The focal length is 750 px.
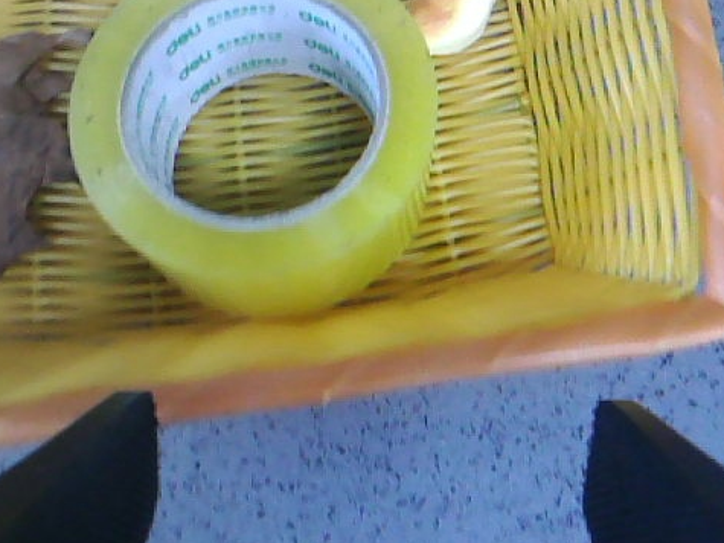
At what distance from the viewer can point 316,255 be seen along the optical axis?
206mm

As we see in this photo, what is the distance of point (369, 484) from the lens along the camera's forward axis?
247mm

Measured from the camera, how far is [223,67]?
10.30 inches

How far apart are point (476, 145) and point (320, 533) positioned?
143mm

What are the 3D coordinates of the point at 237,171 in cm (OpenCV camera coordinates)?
(-4.4, -3.5, 26.6)

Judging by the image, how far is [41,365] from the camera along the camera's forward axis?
0.216 m

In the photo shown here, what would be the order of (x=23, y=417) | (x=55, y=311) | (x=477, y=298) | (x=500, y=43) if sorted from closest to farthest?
1. (x=23, y=417)
2. (x=477, y=298)
3. (x=55, y=311)
4. (x=500, y=43)

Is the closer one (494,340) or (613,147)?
(494,340)

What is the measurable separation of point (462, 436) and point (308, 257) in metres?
0.089

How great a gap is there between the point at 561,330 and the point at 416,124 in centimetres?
7.4

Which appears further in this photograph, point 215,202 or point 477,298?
point 215,202

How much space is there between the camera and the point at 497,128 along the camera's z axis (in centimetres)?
27.1

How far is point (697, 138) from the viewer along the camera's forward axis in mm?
209

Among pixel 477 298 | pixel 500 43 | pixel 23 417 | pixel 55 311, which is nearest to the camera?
pixel 23 417

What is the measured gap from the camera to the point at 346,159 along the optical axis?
0.267 metres

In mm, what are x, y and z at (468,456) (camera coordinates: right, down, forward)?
(35, 62, 250)

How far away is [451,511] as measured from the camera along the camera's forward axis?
24.5 cm

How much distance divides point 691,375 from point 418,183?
0.123 metres

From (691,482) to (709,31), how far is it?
0.557 feet

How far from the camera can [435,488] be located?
0.810 ft

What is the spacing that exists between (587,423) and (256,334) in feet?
0.385

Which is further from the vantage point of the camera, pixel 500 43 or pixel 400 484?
pixel 500 43

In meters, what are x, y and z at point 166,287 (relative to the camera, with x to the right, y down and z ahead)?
(-0.066, 0.005, 0.254)
